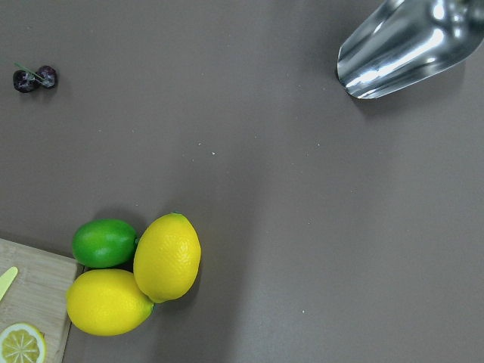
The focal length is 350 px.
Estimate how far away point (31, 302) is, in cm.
39.9
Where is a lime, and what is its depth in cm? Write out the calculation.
Position in the image: (103, 242)
Endpoints: (72, 243), (135, 243)
Span in the image = 135 - 72 = 63 px
Actual span: about 6.4 cm
Depth = focal length * actual span / span in the image = 350 * 6.4 / 63 = 35.6 cm
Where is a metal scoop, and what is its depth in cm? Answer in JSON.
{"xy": [411, 41], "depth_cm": 36.0}
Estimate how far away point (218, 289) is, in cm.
39.0
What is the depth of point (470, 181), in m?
0.37
